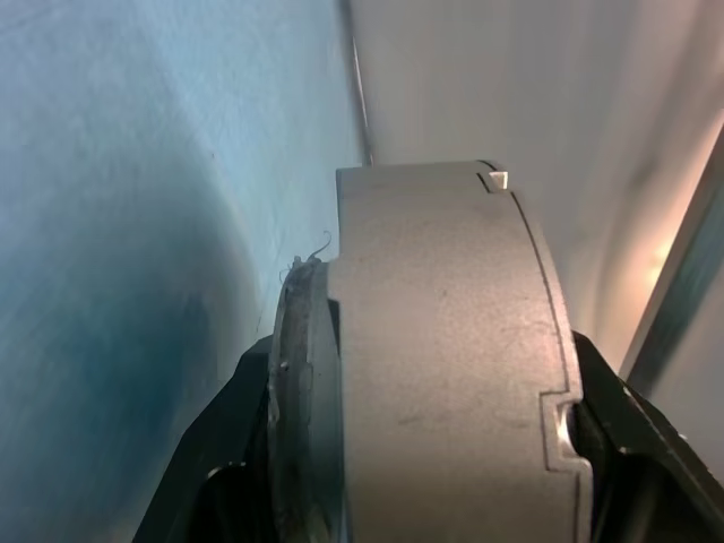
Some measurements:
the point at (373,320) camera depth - 6 cm
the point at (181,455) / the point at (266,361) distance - 2 cm
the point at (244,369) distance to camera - 8 cm
